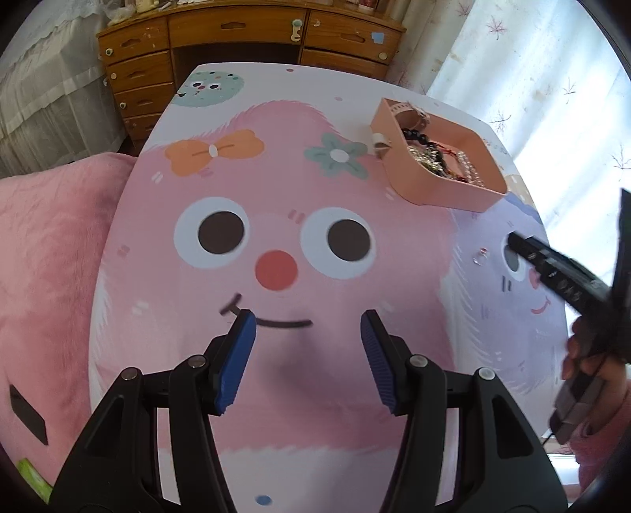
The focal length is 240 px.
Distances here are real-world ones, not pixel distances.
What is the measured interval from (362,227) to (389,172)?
82 millimetres

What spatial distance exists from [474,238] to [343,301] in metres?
0.193

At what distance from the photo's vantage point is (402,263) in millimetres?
217

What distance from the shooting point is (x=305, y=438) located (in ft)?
0.470

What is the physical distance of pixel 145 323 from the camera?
0.157 meters

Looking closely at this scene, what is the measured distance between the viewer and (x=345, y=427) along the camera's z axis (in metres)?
0.151

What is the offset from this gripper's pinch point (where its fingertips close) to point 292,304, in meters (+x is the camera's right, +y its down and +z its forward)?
(-0.013, 0.009, 0.056)

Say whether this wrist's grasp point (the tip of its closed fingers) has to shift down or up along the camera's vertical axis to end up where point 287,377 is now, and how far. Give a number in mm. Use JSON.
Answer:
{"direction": "down", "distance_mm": 62}

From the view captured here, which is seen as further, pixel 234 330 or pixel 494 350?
pixel 494 350

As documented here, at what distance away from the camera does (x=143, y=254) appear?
0.179m

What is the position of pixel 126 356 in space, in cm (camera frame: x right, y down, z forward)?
(-15.1, 8.9, 14.2)

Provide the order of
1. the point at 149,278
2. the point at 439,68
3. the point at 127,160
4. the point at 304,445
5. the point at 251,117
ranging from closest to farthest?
the point at 304,445, the point at 149,278, the point at 251,117, the point at 127,160, the point at 439,68

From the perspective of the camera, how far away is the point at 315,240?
21.2 centimetres

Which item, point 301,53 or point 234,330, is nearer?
point 234,330

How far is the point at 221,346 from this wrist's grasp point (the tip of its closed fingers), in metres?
0.056

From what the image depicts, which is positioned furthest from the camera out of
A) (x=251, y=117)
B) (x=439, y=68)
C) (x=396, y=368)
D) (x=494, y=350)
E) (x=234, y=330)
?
(x=439, y=68)

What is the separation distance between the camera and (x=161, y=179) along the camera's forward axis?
0.212m

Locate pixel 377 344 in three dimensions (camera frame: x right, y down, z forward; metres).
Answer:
(0.028, 0.040, 0.093)

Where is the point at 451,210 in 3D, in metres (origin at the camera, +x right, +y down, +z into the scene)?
(0.175, -0.045, 0.260)

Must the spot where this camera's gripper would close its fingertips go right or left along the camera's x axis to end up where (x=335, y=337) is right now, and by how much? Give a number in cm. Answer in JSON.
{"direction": "right", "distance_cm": 2.1}

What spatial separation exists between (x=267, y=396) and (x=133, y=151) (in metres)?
1.364

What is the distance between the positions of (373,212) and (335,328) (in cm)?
12.0

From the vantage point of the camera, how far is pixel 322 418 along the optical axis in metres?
0.152

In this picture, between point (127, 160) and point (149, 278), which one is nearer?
point (149, 278)

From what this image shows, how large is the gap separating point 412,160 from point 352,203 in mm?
75

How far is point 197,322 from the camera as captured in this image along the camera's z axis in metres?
0.167

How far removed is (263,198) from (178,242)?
0.290 ft
